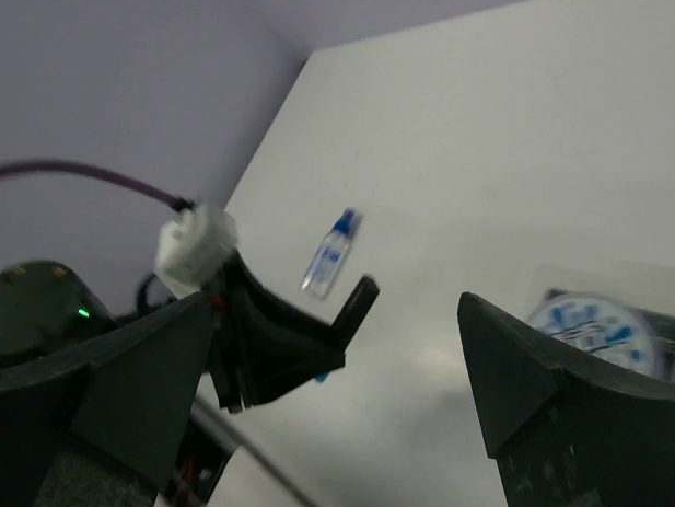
A straight line from the surface at 45,210 to the surface at 549,331 would be 77 centimetres long.
distance from the surface at 493,100 to the surface at 601,50 is roughly 13 centimetres
In the comparison between the surface at 522,348 and the surface at 176,111, the closer to the camera is the surface at 522,348.
The straight-line distance between the surface at 457,130 and the surface at 522,348 is 51 centimetres.
Subtracting the depth of the surface at 549,331 from that of the surface at 45,210 gives 48 centimetres.
Looking through the camera, the surface at 601,50 is about 47 centimetres away.
